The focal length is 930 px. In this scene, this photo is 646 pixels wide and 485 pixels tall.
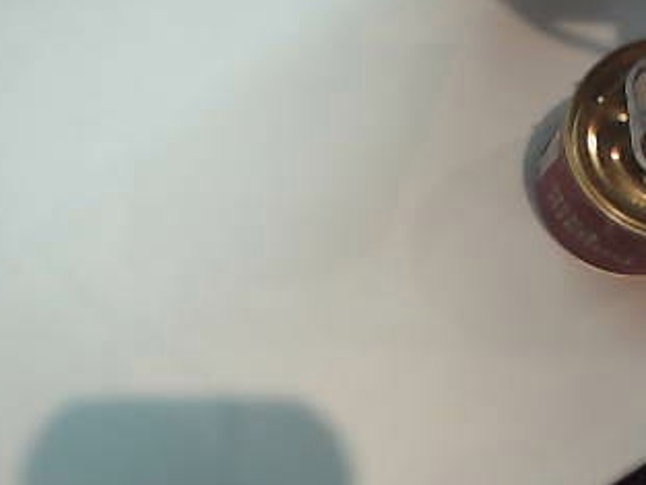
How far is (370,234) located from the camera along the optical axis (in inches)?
10.69

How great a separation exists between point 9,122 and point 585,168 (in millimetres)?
167

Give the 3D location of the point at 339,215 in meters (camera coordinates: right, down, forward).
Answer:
(0.005, -0.008, 0.273)

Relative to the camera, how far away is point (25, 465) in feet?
0.833

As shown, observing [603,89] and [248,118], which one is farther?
[248,118]

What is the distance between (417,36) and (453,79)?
18 millimetres

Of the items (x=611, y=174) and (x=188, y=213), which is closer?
(x=611, y=174)

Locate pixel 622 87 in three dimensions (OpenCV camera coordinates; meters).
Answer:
(0.073, -0.038, 0.244)

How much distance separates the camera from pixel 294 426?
0.257 m

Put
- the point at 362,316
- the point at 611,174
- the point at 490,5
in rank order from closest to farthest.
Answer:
the point at 611,174 → the point at 362,316 → the point at 490,5

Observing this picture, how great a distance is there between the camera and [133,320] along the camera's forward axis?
26.5cm

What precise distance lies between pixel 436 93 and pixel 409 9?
2.9 cm

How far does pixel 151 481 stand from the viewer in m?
0.253

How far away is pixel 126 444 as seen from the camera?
0.255 metres

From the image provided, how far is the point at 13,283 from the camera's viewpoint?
26.8 cm

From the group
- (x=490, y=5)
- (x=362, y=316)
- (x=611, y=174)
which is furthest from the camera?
(x=490, y=5)

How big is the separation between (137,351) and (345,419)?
62 mm

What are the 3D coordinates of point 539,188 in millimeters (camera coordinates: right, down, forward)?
(59, -15, 268)

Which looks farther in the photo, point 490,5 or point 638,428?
point 490,5

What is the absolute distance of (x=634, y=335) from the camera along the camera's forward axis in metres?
0.264

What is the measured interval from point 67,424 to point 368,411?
0.084 m

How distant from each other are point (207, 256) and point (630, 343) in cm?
11.8

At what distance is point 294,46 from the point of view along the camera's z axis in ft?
0.945
